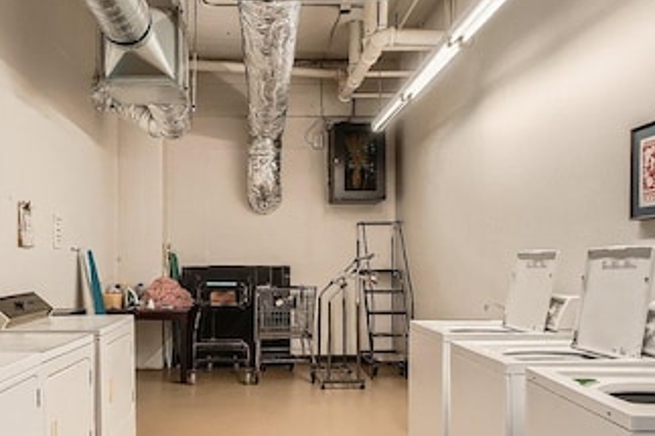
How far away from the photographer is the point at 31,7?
149 inches

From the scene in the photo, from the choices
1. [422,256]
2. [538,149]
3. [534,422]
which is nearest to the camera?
[534,422]

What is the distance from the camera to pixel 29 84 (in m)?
3.72

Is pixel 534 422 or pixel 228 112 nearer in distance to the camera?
pixel 534 422

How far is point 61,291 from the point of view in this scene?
14.1 ft

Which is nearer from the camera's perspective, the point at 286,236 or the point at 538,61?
the point at 538,61

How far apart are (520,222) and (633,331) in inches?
62.5

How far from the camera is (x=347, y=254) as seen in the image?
7167 millimetres

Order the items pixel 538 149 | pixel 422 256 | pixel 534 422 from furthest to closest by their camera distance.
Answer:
1. pixel 422 256
2. pixel 538 149
3. pixel 534 422

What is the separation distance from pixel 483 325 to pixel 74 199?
3.27 meters

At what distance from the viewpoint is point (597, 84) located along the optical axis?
2976 millimetres

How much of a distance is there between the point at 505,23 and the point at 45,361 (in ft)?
11.2

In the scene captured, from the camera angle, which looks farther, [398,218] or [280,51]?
[398,218]

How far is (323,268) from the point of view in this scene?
279 inches

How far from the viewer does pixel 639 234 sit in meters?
2.65

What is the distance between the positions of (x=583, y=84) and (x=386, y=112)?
2342mm

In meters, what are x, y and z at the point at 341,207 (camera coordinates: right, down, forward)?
(0.14, -0.10, 7.20)

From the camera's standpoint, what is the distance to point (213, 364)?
21.4ft

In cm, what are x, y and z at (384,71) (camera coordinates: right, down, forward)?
(57, -152, 652)

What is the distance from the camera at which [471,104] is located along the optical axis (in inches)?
186

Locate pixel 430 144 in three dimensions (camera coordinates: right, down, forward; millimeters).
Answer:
(958, -674, 5846)

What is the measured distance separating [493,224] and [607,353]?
1.99m

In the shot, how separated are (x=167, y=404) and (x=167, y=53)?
2.84 meters
